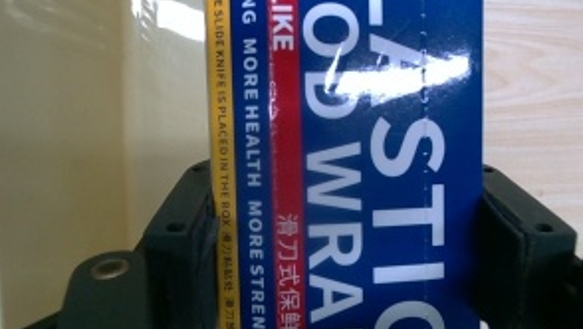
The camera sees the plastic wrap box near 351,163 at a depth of 8.2 cm.
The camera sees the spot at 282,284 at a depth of 8.3 cm.
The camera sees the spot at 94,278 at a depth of 6.5 cm.
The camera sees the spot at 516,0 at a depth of 30.7 cm.
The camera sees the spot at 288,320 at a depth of 8.3 cm.
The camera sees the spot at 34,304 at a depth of 15.7 cm.
